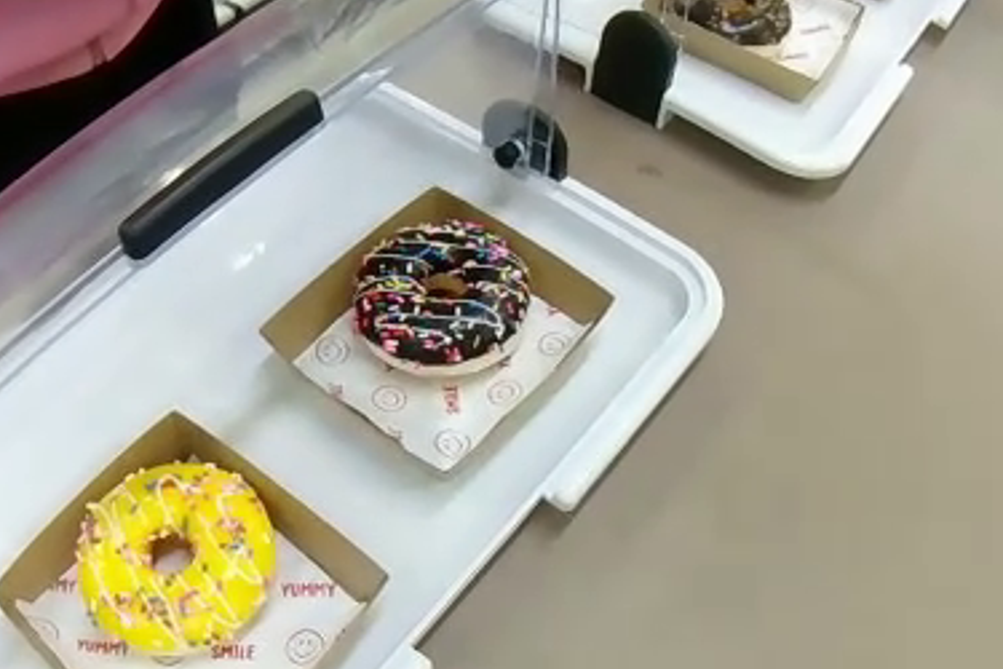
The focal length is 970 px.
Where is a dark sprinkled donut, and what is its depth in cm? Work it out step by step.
Location: (442, 290)
Endpoints: (354, 298), (528, 298)
Span in pixels = 528 − 354 = 174 px
True span ≈ 9.0 cm
Distance = focal length × true span ÷ span in pixels = 970 × 9.0 ÷ 174 = 50.2 cm
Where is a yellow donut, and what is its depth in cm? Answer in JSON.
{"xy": [204, 504], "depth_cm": 43.6}
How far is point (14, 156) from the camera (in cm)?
72.1
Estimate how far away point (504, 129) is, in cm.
54.0
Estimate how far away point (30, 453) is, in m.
0.485
